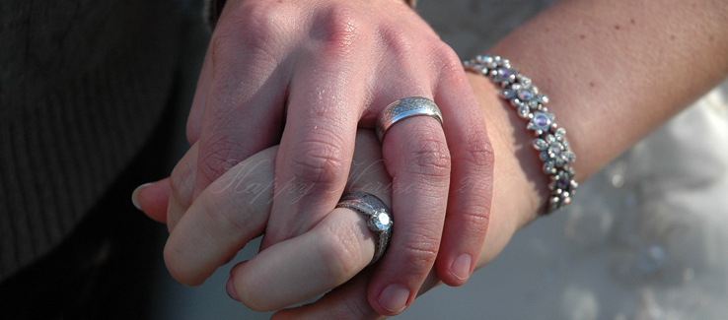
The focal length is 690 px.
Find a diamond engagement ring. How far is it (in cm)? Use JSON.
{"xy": [372, 219], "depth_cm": 20.3}
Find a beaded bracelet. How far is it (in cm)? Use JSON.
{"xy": [536, 124], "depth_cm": 27.3}
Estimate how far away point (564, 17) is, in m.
0.310
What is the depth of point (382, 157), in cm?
22.2
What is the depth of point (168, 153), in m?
0.366
